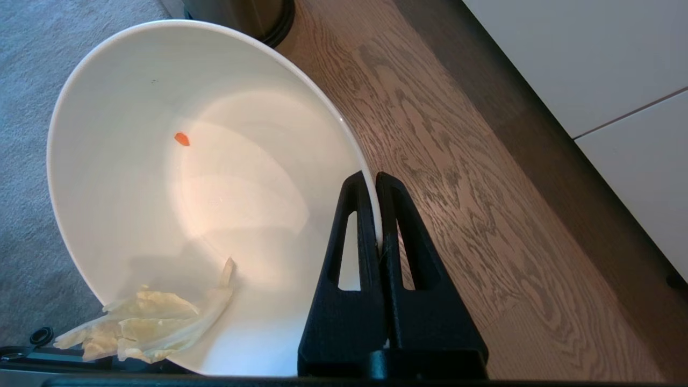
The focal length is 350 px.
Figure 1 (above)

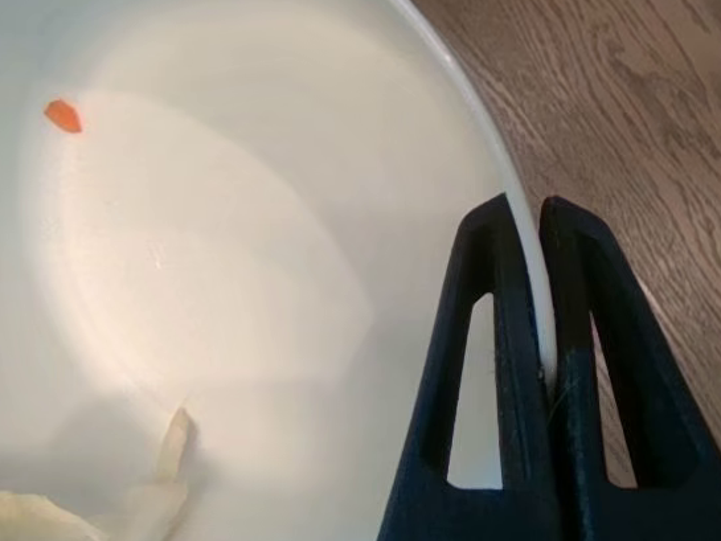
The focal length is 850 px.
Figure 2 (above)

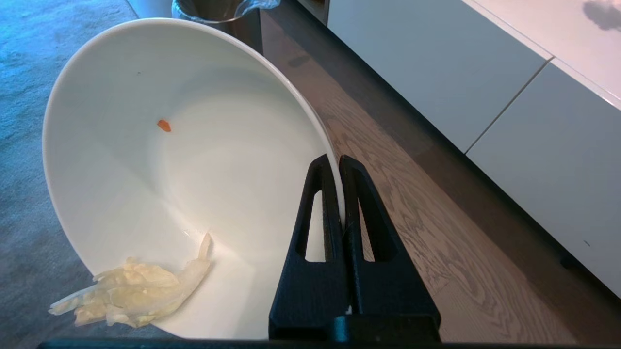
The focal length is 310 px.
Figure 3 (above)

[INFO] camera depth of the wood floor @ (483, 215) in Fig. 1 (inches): 27
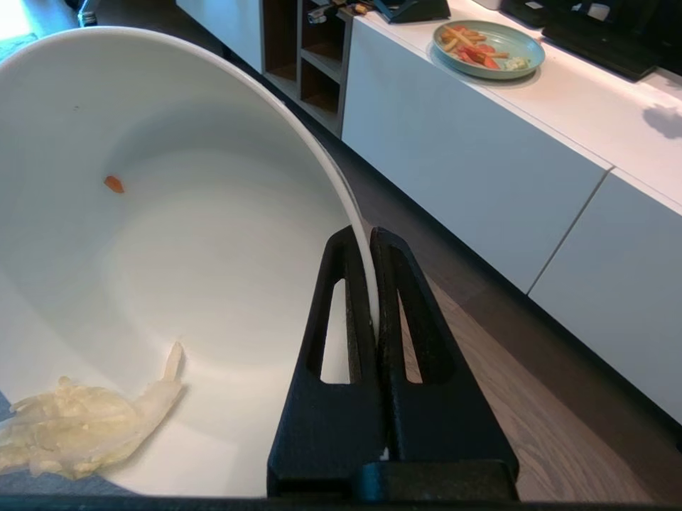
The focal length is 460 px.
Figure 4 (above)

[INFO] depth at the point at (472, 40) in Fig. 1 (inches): 29
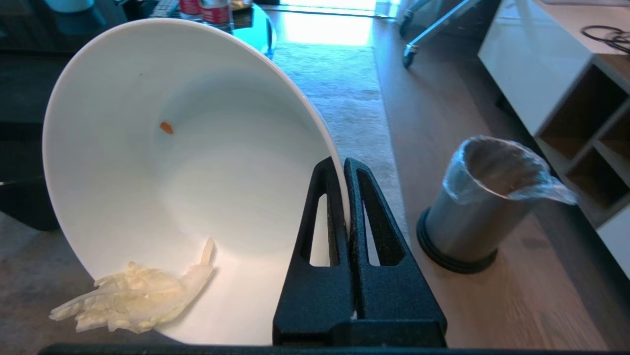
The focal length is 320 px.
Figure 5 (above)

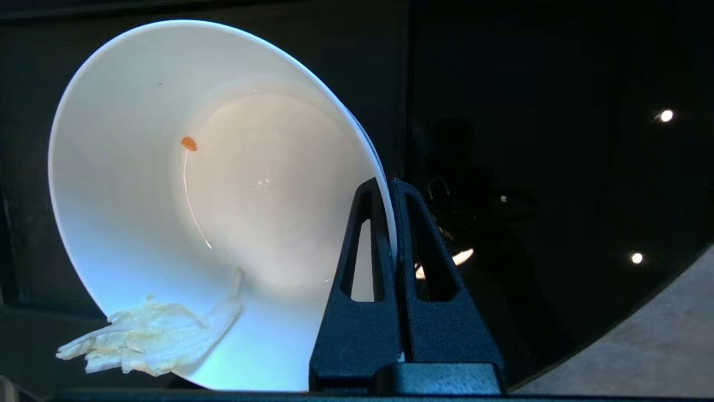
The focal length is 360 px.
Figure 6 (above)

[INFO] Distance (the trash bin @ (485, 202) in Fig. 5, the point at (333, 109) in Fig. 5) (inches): 31
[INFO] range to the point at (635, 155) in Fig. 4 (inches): 27
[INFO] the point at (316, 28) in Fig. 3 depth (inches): 46
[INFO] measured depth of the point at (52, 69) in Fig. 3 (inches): 39
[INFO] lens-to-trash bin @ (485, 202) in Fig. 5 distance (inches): 26
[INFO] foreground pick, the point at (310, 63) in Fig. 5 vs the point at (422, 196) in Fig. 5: point at (422, 196) in Fig. 5
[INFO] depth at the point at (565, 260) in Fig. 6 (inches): 9
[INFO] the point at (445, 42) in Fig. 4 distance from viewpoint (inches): 33
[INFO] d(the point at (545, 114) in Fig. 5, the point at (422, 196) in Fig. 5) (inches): 19
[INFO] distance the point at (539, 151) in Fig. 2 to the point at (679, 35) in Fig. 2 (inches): 6
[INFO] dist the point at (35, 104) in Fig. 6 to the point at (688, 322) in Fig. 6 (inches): 36
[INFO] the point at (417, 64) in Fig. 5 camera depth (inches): 64
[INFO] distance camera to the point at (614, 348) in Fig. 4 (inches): 30
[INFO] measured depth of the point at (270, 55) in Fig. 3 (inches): 42
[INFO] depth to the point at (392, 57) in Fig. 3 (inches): 32
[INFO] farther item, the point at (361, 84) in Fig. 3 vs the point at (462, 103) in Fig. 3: point at (361, 84) in Fig. 3
